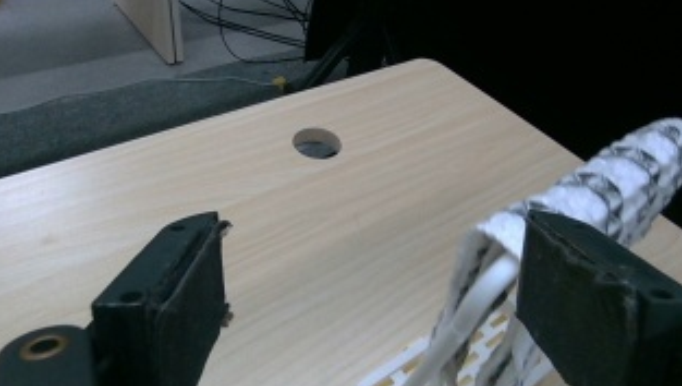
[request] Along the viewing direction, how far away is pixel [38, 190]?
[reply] 0.38 m
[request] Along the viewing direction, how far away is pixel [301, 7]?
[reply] 2.09 m
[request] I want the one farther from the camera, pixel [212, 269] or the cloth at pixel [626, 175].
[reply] the cloth at pixel [626, 175]
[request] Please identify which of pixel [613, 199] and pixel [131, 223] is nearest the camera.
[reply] pixel [613, 199]
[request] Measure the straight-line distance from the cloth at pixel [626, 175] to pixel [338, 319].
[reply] 0.22 m
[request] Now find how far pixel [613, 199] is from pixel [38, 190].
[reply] 0.41 m
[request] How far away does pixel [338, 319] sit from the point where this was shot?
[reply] 0.34 m
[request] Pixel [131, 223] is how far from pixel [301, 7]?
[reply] 1.91 m
